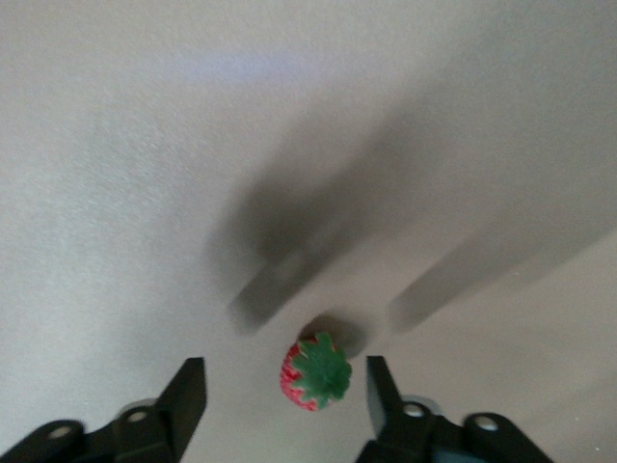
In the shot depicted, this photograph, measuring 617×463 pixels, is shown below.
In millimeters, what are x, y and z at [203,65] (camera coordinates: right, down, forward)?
(-35, -55, 121)

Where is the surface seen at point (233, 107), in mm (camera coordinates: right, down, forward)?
(-26, -43, 127)

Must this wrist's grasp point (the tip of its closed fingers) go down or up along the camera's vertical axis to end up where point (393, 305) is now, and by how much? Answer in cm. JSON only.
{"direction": "up", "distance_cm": 2.7}

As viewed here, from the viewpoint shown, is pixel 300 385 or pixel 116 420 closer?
pixel 116 420

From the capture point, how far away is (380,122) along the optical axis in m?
0.129

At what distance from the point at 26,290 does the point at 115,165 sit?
0.260 feet

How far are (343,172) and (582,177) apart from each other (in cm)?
9.0

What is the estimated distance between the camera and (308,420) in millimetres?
209

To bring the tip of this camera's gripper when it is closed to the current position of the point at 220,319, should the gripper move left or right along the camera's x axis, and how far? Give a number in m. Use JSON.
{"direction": "left", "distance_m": 0.031}

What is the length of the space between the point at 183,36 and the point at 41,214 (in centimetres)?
9.1

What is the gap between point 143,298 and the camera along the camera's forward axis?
0.167 metres

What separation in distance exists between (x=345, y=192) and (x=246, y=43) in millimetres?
61

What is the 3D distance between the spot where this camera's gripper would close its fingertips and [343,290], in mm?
43

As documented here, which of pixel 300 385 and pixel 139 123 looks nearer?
pixel 139 123

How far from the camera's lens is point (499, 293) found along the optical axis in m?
0.165

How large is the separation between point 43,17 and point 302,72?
0.081 m

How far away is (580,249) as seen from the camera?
0.153 m

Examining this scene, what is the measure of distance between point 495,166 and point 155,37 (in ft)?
0.408

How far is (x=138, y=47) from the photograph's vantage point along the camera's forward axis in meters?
0.118

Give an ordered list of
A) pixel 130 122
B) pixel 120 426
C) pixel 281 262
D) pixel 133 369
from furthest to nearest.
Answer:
pixel 133 369 > pixel 281 262 > pixel 130 122 > pixel 120 426

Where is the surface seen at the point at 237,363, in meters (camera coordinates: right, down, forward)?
(-0.037, 0.065, 0.187)

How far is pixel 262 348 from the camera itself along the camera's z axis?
7.15 inches

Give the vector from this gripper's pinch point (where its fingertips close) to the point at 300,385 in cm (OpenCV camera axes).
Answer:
(0.6, 0.7, -0.1)

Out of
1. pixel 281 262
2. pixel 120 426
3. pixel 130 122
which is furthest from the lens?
pixel 281 262

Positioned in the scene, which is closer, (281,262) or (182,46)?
(182,46)

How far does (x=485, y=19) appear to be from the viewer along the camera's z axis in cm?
11.4

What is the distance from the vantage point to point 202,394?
0.150 meters
